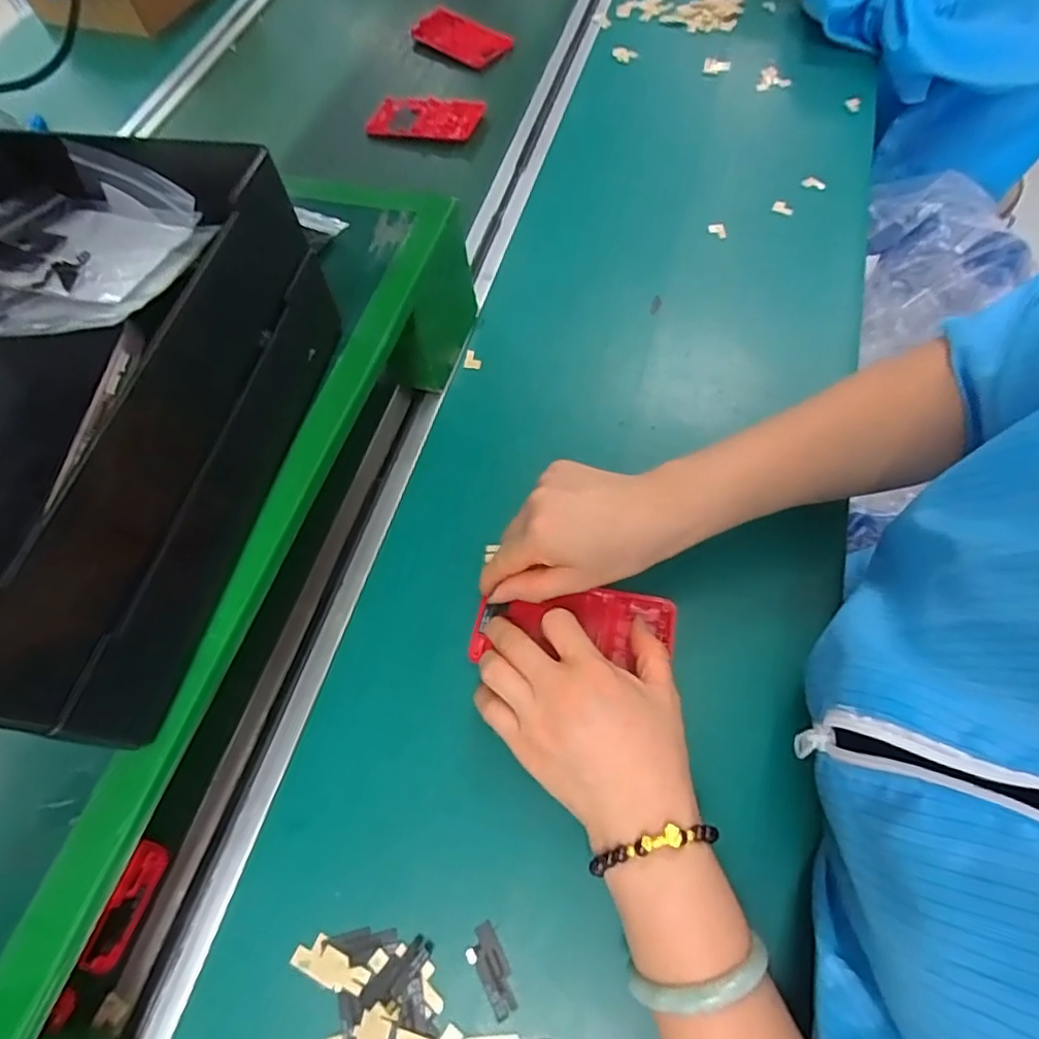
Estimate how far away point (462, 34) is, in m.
0.720
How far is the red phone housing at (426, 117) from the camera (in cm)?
65.5
